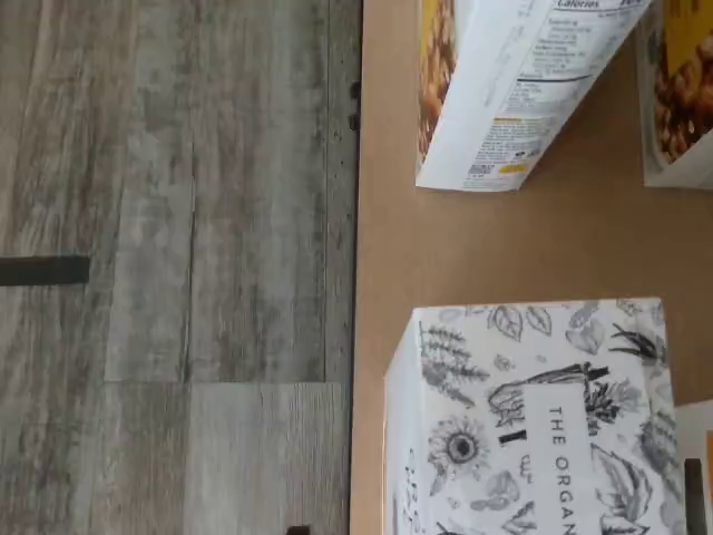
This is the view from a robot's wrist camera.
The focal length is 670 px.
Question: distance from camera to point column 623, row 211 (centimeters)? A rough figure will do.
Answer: 37 cm

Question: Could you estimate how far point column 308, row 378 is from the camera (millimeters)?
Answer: 419 mm

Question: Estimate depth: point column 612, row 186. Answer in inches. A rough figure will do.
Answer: 15 in

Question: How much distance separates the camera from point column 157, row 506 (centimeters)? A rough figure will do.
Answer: 40 cm

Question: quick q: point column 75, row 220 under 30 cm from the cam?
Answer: no

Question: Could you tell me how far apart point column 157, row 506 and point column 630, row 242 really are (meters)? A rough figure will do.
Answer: 0.31 m

